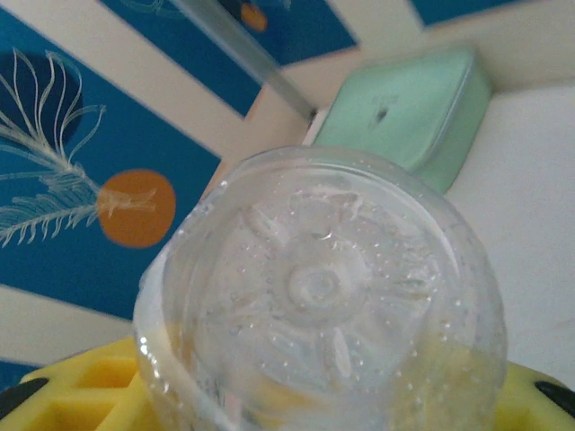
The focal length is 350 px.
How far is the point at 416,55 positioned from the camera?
22.93 inches

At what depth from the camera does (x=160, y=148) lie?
28.76 inches

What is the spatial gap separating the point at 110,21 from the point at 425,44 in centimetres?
55.6

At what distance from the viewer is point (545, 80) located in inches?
20.05

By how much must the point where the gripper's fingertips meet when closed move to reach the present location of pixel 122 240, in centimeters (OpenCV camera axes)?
(-33.3, 1.7, 62.0)

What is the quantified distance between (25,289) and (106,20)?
509 millimetres

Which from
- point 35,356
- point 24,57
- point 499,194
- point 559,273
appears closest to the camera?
point 559,273

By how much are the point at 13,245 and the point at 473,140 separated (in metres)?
0.785

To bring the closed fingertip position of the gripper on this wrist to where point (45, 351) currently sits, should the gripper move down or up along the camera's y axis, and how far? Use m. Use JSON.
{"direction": "down", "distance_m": 0.225}

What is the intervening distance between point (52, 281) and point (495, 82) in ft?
2.769

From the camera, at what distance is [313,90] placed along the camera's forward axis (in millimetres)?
847

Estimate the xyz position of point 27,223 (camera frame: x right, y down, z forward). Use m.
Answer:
(-0.455, 0.013, 0.615)

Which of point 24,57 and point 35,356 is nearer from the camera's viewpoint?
point 24,57

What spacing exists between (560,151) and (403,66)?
26.7 cm

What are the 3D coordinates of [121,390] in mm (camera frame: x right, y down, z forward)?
(-28, 30, 60)

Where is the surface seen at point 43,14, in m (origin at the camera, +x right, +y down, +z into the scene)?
(-0.403, -0.334, 0.582)

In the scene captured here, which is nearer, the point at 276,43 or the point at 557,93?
the point at 557,93

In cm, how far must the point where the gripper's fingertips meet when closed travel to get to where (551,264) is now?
42.8

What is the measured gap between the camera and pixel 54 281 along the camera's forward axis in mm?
653

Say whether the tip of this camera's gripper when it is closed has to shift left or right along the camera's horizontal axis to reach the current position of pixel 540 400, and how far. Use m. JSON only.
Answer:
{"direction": "right", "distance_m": 0.041}

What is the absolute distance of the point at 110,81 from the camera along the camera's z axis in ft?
2.150

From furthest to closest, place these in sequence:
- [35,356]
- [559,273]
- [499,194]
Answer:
[35,356]
[499,194]
[559,273]

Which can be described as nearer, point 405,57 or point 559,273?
point 559,273

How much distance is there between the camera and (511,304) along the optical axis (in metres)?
0.406

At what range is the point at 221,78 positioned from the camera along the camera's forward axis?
0.785 meters

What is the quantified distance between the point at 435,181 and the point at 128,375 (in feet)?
1.688

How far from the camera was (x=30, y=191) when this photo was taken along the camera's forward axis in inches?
24.06
